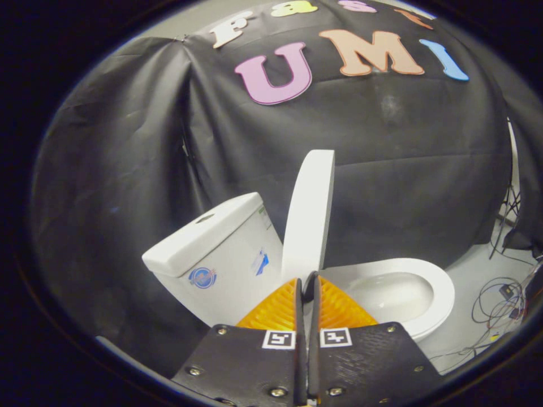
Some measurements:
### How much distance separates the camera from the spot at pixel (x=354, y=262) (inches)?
31.0

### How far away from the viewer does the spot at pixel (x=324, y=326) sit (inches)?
2.9

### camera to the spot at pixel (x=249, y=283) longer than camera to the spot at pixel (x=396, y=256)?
no

